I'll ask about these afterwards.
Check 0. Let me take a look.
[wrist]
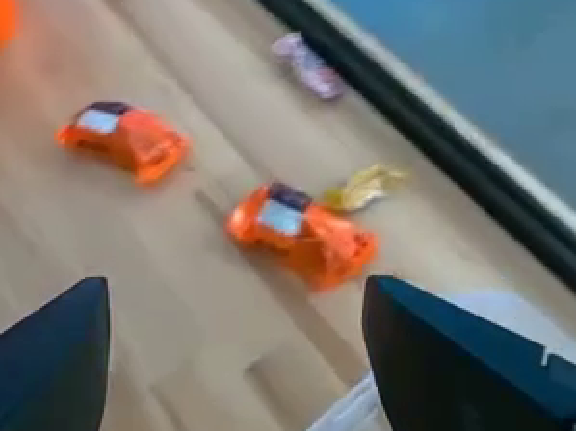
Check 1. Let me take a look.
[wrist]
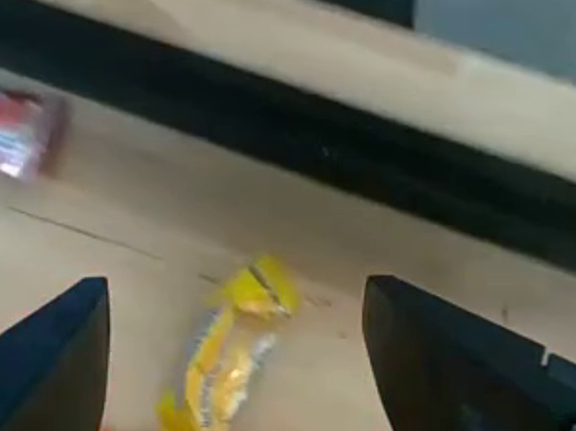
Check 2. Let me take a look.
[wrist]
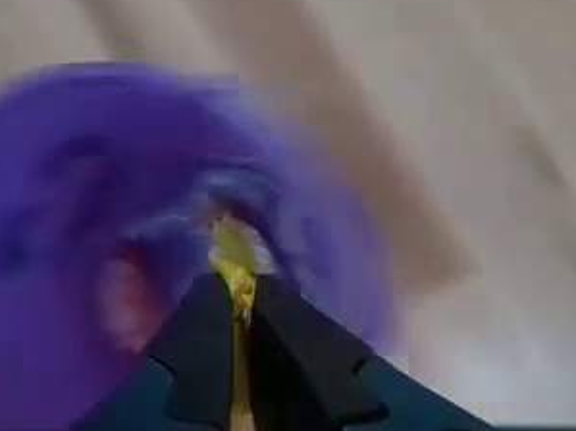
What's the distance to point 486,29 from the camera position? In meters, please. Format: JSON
{"result_m": 0.242}
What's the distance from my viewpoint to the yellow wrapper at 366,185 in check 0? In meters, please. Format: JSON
{"result_m": 0.408}
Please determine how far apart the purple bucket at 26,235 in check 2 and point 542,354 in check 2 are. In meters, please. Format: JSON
{"result_m": 0.193}
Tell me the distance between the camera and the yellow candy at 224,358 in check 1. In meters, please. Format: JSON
{"result_m": 0.161}
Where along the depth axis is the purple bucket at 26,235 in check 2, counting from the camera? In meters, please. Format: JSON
{"result_m": 0.223}
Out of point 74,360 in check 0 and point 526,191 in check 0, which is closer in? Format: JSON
{"result": "point 74,360 in check 0"}
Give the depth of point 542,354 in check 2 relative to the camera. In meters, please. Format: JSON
{"result_m": 0.243}
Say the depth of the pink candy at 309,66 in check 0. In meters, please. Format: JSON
{"result_m": 0.460}
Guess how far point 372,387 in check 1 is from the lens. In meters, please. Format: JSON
{"result_m": 0.170}
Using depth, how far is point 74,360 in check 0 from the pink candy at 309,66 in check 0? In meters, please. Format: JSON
{"result_m": 0.405}
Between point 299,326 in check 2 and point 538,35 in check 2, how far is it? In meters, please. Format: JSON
{"result_m": 0.192}
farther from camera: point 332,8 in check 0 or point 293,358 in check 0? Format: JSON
{"result": "point 332,8 in check 0"}
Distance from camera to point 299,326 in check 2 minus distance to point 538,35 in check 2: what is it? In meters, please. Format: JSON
{"result_m": -0.152}
